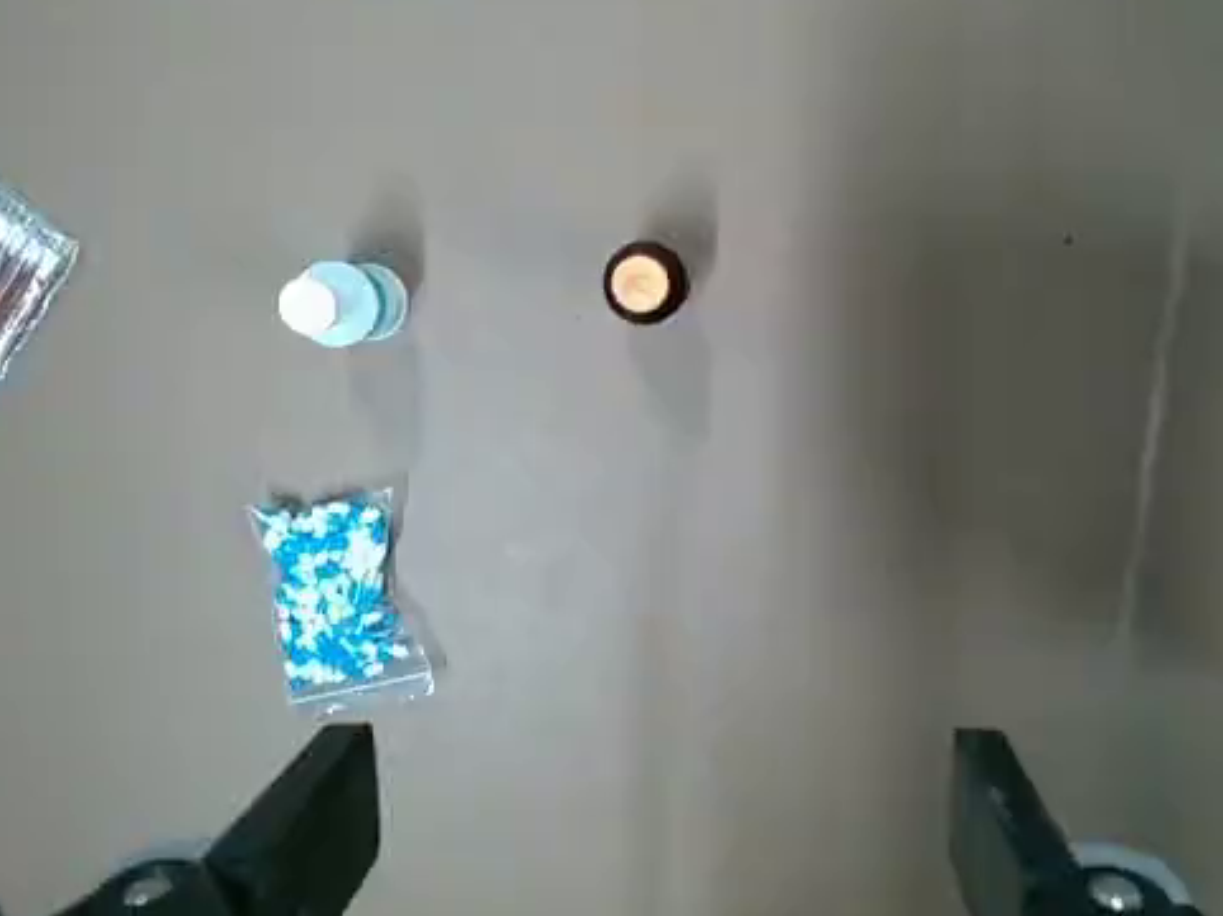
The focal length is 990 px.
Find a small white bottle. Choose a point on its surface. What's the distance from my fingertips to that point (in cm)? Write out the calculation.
Where the fingertips would meet: pixel (670, 744), depth ≈ 15.6 cm
Small white bottle: pixel (338, 303), depth ≈ 50.8 cm
Forward = object depth - fingertip depth = 50.8 - 15.6 = 35.2 cm
Right of the fingertips ≈ -19.0 cm
Down from the fingertips ≈ -11.4 cm
Total distance = √(forward² + right² + down²) = √(35.2² + (-19.0)² + (-11.4)²) = 41.6 cm
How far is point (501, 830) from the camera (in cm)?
64.3
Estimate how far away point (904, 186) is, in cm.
59.1
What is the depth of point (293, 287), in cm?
49.4
